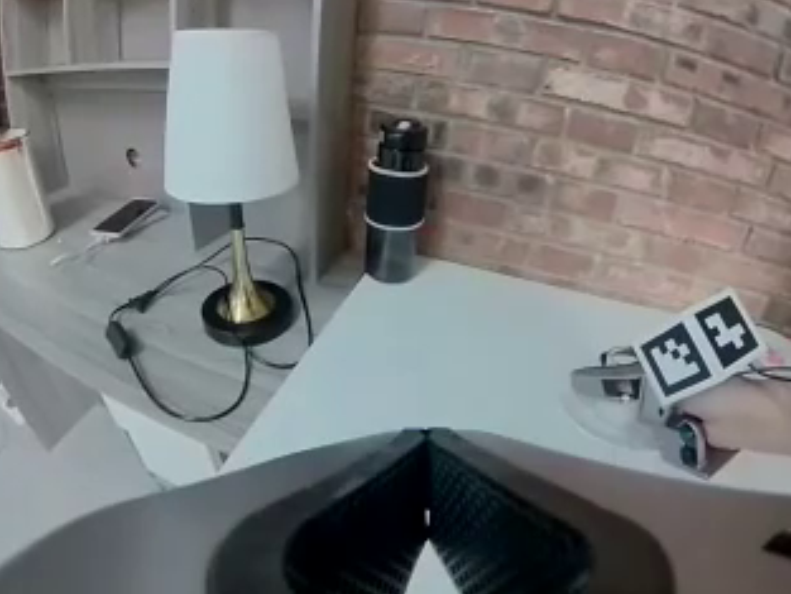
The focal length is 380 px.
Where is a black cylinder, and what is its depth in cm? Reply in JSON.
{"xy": [395, 190], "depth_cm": 53.9}
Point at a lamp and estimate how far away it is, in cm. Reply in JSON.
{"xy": [228, 140], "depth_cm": 35.6}
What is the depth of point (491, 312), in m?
0.588
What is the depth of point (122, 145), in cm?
75.9
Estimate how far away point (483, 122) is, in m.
0.589
